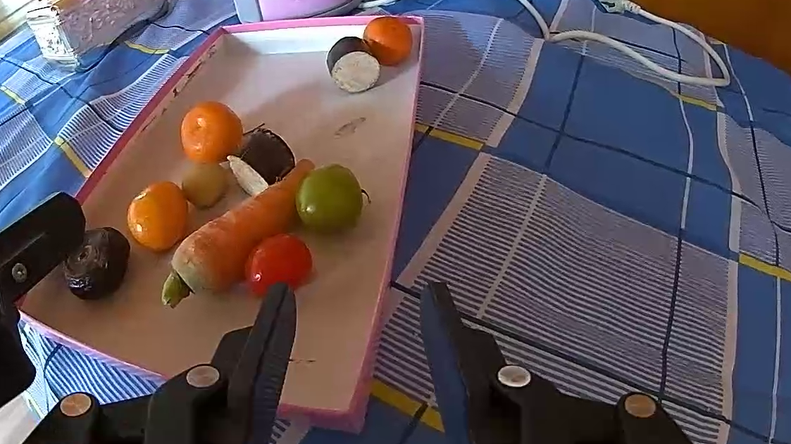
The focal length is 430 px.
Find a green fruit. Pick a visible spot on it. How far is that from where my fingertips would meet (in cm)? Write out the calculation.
Where the fingertips would meet: at (360, 297), depth ≈ 12.9 cm
Green fruit: at (329, 198), depth ≈ 20.2 cm
Forward = object depth - fingertip depth = 20.2 - 12.9 = 7.3 cm
Right of the fingertips ≈ -1.4 cm
Down from the fingertips ≈ -2.7 cm
Straight-line distance = √(forward² + right² + down²) = √(7.3² + (-1.4)² + (-2.7)²) = 7.9 cm
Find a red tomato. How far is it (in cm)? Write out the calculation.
Location: (280, 261)
Edge pixels: (244, 270), (312, 256)
Size in the image = √((312 - 244)² + (270 - 256)²) = 69 px
Physical size ≈ 3.1 cm
Distance from the camera = focal length · physical size / size in the image = 430 · 3.1 / 69 = 19.3 cm
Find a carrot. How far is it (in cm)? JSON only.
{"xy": [244, 229], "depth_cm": 19.4}
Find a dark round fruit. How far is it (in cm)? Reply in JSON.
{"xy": [97, 262], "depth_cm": 19.2}
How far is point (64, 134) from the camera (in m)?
0.317
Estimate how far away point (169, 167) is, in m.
0.270
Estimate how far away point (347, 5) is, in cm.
40.5
